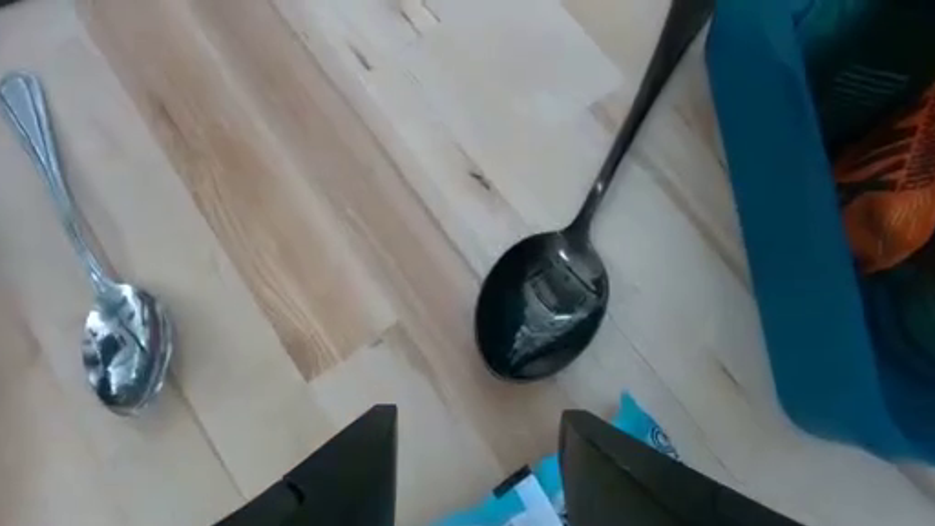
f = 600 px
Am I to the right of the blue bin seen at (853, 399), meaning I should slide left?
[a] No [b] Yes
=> [a]
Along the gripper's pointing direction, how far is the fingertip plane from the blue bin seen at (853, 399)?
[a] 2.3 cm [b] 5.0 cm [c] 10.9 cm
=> [b]
